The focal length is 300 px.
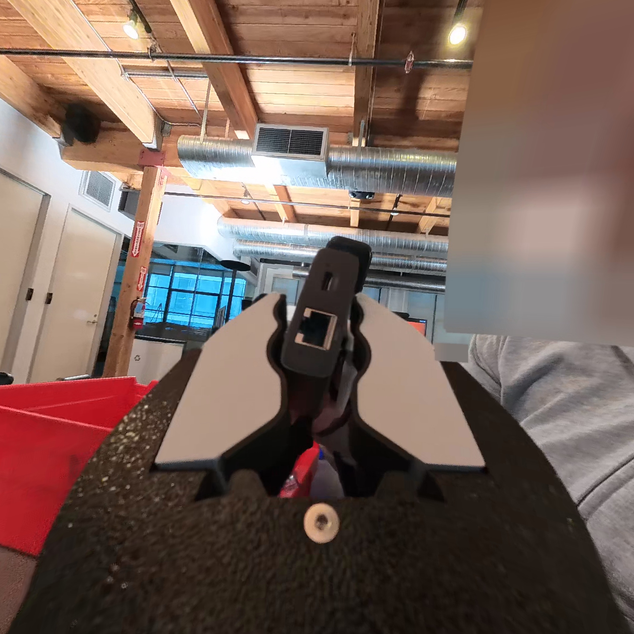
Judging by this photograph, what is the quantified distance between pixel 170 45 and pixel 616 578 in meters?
3.92

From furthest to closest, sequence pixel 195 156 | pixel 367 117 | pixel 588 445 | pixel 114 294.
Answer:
pixel 114 294 → pixel 195 156 → pixel 367 117 → pixel 588 445

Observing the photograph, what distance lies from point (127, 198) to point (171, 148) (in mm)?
1756

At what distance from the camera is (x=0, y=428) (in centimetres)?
21.8

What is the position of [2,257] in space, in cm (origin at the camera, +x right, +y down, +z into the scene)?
(-352.5, -66.6, 335.3)

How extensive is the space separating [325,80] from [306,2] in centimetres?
63.5

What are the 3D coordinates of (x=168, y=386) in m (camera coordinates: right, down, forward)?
(-0.040, 0.019, 0.080)

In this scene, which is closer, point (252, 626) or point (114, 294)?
point (252, 626)

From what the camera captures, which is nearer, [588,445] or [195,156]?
[588,445]

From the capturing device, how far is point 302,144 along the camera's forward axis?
8.798ft

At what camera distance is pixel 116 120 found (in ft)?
12.20

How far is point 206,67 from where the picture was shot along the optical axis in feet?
8.04

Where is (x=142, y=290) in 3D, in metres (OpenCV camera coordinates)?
(-2.109, -0.318, 3.598)

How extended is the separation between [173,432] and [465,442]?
0.07m

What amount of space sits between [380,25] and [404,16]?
0.572 feet

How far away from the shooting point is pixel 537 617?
0.04 meters

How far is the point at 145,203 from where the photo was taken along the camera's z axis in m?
3.61

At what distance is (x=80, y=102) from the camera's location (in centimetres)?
353.0

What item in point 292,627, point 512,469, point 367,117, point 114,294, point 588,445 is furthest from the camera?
point 114,294

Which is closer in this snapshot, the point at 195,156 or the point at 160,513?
the point at 160,513

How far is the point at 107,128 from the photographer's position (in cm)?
377.7

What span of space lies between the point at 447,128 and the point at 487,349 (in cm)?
372.5

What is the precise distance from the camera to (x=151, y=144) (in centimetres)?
351.1
